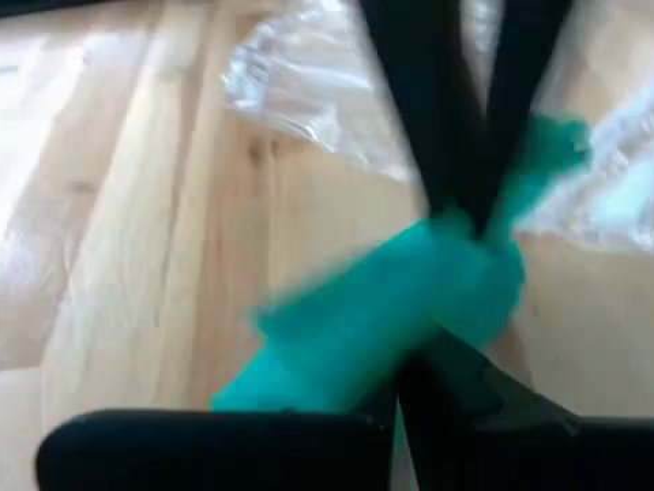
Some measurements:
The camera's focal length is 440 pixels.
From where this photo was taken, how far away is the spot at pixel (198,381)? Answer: 6.3 inches
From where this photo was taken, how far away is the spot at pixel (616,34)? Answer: 10.2 inches
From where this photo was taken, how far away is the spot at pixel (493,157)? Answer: 2.5 inches
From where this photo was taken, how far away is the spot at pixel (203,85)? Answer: 11.1 inches
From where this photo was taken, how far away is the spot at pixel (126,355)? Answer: 6.8 inches
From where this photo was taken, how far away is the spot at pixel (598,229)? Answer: 6.9 inches
